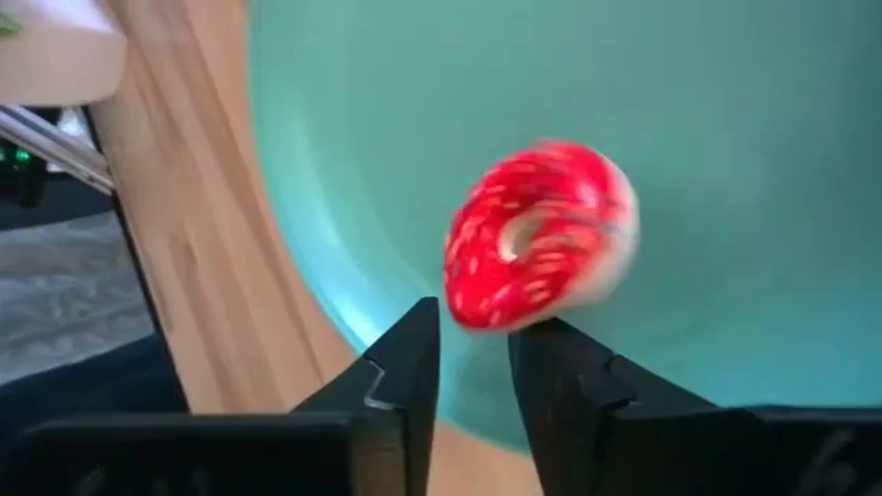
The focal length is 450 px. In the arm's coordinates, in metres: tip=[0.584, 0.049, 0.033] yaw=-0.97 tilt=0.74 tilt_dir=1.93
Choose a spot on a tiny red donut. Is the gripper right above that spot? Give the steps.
Tiny red donut: at (540, 245)
Going straight down, the gripper lands at: (541, 295)
Error right in the image ≈ 0.018 m
Error up in the image ≈ 0.023 m
Image right, in the arm's axes = (cos(yaw), sin(yaw)) = (cos(-0.97), sin(-0.97)) = (0.565, -0.825)
Image up, in the arm's axes = (-sin(yaw), cos(yaw)) = (0.825, 0.565)
Move = error right × image right + error up × image up = 0.018 × (0.565, -0.825) + 0.023 × (0.825, 0.565) = (0.029, -0.002) m
Target = tip + move = (0.584, 0.049) + (0.029, -0.002) = (0.613, 0.047) m
Distance to move = √(0.029² + (-0.002)²) = 0.029 m
Lined up (within 0.02 m)? 0.029 ≥ 0.02, so no
